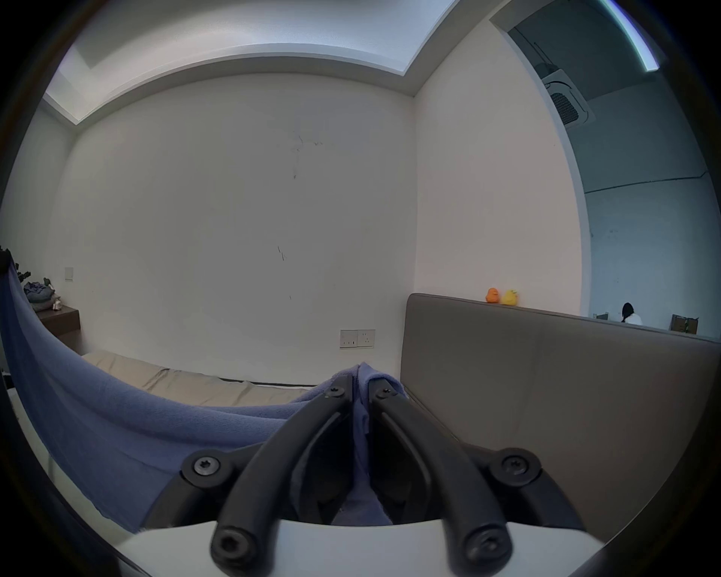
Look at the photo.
Determine whether the spot at pixel (x=194, y=175) is located at a distance greater than 20 inches from the camera. yes
How far is the spot at pixel (x=282, y=381) from me, looking through this camera in inches? 37.7 inches
Give me the range from the camera to the spot at pixel (x=258, y=133). Answer in inches. 33.6 inches
From the camera, how far is the spot at pixel (x=303, y=301) in inches? 38.3 inches
Measured from the camera, is the spot at pixel (x=398, y=340) farther than the spot at pixel (x=487, y=393)? yes
Camera distance of the spot at pixel (x=214, y=190) in inches? 32.4 inches
What's the as-the-crow-flies distance from the spot at pixel (x=214, y=190) to the spot at pixel (x=194, y=175) in inches? 6.9 inches
